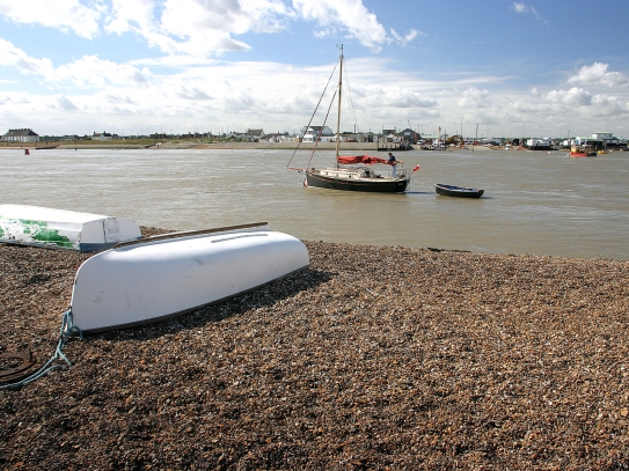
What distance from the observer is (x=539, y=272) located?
8820 mm

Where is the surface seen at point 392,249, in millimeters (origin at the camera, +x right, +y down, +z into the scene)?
(1676, 300, 11263)

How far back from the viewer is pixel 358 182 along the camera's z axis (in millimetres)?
28840

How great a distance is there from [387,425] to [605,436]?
5.20 feet

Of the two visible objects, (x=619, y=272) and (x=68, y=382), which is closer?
(x=68, y=382)

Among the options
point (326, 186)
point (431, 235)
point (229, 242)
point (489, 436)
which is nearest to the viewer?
point (489, 436)

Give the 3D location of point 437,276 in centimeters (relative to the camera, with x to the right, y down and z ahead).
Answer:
(199, 66, 845)

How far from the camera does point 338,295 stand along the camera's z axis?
23.1 feet

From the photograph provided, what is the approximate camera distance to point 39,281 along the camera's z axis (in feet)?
25.0

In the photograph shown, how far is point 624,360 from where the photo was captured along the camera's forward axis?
511 centimetres

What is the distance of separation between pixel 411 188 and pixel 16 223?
83.8ft

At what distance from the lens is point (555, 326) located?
6.08m

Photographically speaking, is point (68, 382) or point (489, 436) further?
point (68, 382)

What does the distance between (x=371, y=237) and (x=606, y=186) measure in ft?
83.2

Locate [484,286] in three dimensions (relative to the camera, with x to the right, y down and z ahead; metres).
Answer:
(2.56, 0.77, 7.85)

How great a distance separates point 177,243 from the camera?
23.2ft

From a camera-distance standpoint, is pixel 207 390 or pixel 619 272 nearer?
pixel 207 390

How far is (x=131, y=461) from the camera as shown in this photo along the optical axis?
3539 millimetres

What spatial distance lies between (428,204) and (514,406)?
21.1 m

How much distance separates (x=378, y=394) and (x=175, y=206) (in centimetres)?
1975

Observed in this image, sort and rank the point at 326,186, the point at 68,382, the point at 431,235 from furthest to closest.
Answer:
the point at 326,186
the point at 431,235
the point at 68,382

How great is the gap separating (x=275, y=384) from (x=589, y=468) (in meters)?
2.44

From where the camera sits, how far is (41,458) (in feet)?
11.6
